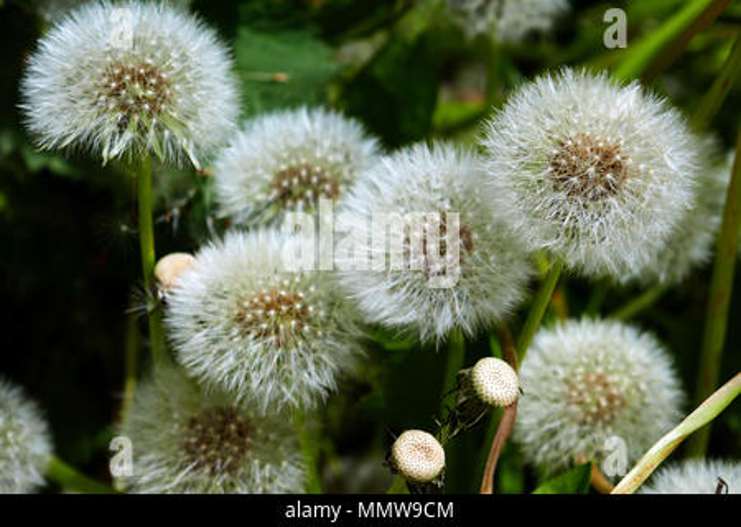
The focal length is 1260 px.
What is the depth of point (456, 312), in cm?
26.1
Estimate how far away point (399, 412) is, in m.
0.307
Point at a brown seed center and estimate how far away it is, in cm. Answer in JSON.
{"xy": [588, 167], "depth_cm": 24.9}
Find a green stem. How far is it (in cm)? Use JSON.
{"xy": [149, 259], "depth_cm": 27.6}
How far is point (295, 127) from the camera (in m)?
0.308
